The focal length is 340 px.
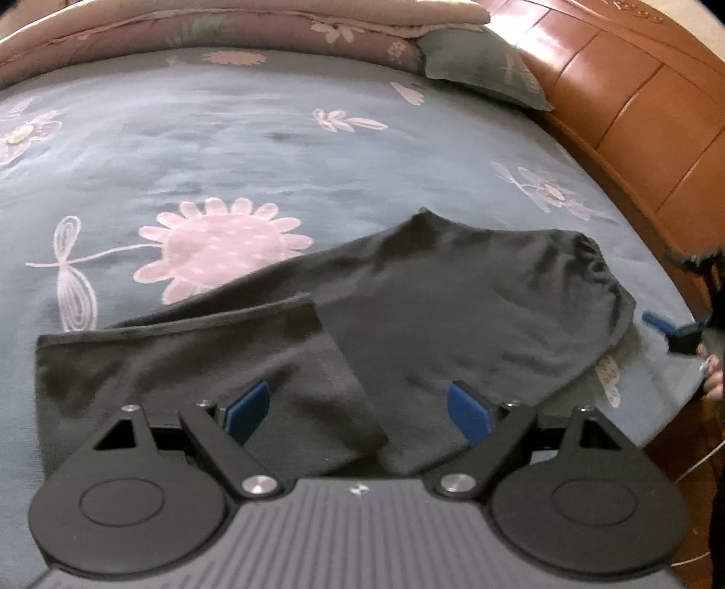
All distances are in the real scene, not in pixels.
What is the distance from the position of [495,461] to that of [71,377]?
21.7 centimetres

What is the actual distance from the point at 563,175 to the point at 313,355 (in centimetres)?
72.4

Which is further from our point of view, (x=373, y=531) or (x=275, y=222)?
(x=275, y=222)

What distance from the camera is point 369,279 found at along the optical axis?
0.25 meters

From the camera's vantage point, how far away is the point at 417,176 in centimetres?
40.1

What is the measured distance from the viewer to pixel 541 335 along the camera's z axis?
288mm

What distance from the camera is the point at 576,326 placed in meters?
0.31

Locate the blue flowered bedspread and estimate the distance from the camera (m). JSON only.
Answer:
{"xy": [226, 135], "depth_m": 0.358}

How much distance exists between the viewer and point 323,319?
0.736 feet

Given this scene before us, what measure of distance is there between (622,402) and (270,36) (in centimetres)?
99.6

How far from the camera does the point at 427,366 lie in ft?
0.76

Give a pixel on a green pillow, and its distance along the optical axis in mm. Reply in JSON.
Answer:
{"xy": [485, 68], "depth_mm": 707}

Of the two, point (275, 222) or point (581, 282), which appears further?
point (581, 282)

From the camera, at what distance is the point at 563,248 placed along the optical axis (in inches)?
14.62

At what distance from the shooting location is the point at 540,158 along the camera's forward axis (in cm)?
62.9

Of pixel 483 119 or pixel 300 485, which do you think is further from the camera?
pixel 483 119

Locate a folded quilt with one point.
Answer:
(226, 22)

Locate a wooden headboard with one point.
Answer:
(635, 113)

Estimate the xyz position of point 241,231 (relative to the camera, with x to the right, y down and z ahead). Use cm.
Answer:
(-9.9, -6.3, 27.1)

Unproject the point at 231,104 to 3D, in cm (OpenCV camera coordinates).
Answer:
(-18.9, -29.9, 41.4)

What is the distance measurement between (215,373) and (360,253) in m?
0.15

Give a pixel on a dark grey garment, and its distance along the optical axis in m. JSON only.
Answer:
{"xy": [408, 308], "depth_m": 0.251}
